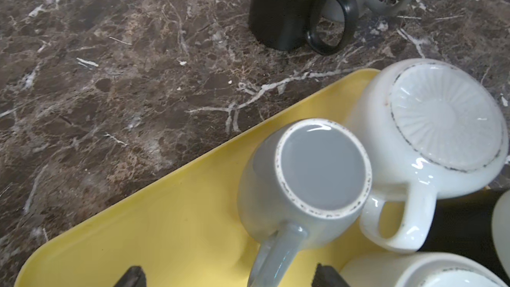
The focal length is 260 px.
Tell me if the tall grey mug at pixel (307, 177) is on the right or left side of the gripper as shown in the photo. Right
Which way must the yellow tray at pixel (173, 230) move to reach the tall grey mug at pixel (307, 177), left or right? Right
How does the yellow tray at pixel (173, 230) compare with the tall grey mug at pixel (307, 177) in distance from the camera? Answer farther or closer. Farther
The yellow tray at pixel (173, 230) won't move. To reach it, does the tall grey mug at pixel (307, 177) go up or down in the image? Down
